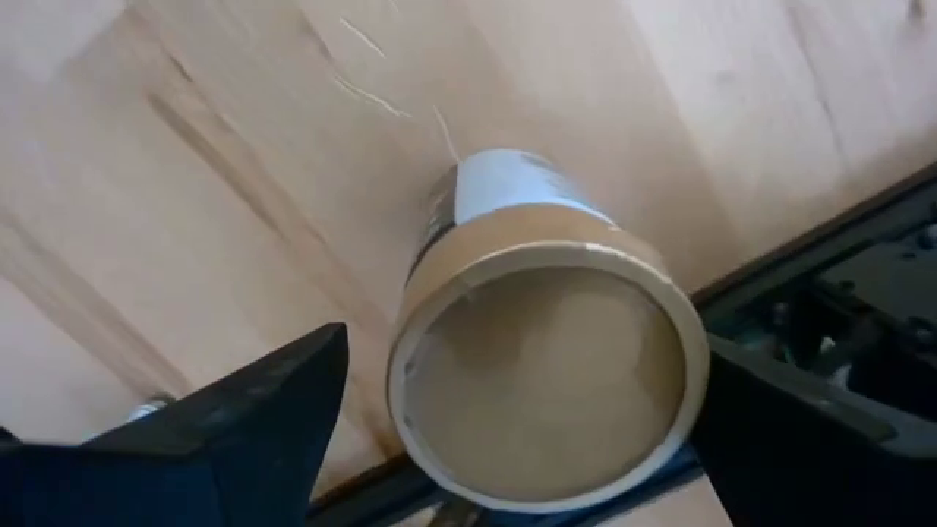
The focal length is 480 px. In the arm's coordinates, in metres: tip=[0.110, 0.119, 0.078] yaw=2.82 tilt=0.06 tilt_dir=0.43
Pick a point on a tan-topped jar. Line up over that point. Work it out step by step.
Tan-topped jar: pixel (542, 372)
Going straight down, the gripper lands at: (513, 345)
Error right in the image ≈ 0.004 m
Error up in the image ≈ 0.008 m, ignoring height (the point only appears below the landing spot because of the viewpoint)
Image right, in the arm's axes = (cos(yaw), sin(yaw)) = (cos(2.82), sin(2.82)) = (-0.949, 0.316)
Image up, in the arm's axes = (-sin(yaw), cos(yaw)) = (-0.316, -0.949)
Move = error right × image right + error up × image up = 0.004 × (-0.949, 0.316) + 0.008 × (-0.316, -0.949) = (-0.006, -0.006) m
Goal = tip + move = (0.110, 0.119) + (-0.006, -0.006) = (0.104, 0.113) m
Distance to move = √((-0.006)² + (-0.006)²) = 0.008 m
Lined up before the move (within 0.02 m)? 0.008 < 0.02, so yes
